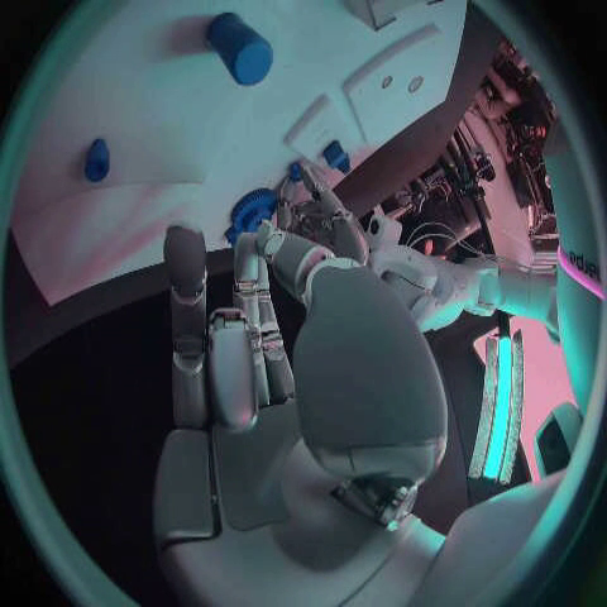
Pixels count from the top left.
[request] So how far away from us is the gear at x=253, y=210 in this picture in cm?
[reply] 18.8
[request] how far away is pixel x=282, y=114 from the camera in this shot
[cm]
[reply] 10.6
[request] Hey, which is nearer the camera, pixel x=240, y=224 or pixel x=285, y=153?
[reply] pixel x=285, y=153
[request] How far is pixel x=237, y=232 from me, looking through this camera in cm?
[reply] 20.5
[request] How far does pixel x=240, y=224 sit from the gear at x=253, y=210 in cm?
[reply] 2.2
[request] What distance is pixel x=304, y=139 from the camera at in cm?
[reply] 13.5
